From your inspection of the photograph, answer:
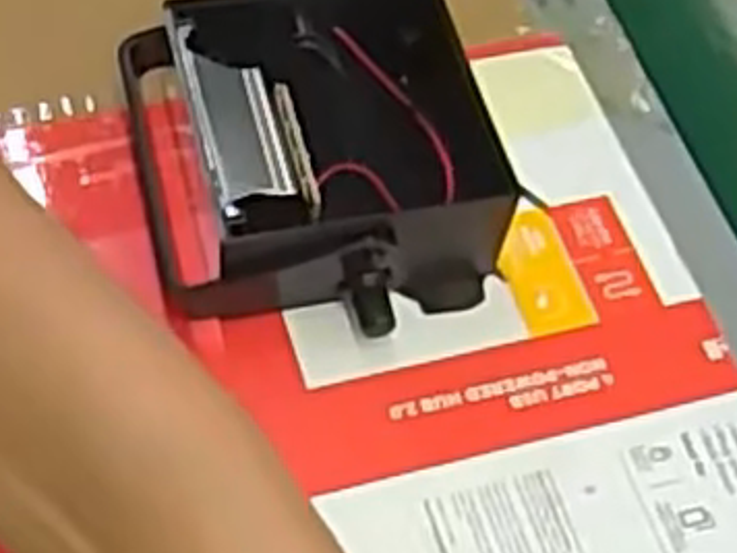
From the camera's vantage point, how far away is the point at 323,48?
1.313 feet

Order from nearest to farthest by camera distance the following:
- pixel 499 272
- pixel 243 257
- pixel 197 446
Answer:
1. pixel 197 446
2. pixel 243 257
3. pixel 499 272

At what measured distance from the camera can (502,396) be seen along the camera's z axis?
37.7 cm

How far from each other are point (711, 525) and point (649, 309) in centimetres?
6.5

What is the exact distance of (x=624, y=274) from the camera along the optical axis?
40.2 cm

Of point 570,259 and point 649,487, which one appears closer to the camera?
point 649,487

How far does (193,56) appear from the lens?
1.271 feet

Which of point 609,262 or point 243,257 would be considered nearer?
point 243,257

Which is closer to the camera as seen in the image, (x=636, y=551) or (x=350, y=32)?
(x=636, y=551)

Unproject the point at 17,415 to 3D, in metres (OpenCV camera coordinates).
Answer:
(-0.064, 0.025, 0.253)

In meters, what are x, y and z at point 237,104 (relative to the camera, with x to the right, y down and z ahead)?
(-0.037, -0.048, 0.387)

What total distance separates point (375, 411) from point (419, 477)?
0.88 inches

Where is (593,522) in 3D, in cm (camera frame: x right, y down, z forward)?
(5.7, 6.3, 36.0)

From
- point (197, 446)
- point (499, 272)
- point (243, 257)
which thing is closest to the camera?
point (197, 446)

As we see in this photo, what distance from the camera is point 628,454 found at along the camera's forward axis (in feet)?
1.218

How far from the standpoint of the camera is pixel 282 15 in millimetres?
397

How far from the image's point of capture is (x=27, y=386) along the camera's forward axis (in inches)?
9.82

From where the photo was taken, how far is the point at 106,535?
248mm

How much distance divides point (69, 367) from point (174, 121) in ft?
0.584

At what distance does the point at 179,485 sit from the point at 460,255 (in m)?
0.166

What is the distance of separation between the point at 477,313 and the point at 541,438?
4.1 centimetres

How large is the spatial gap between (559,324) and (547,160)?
5.7 centimetres

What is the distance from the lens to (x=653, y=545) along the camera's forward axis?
1.176 feet
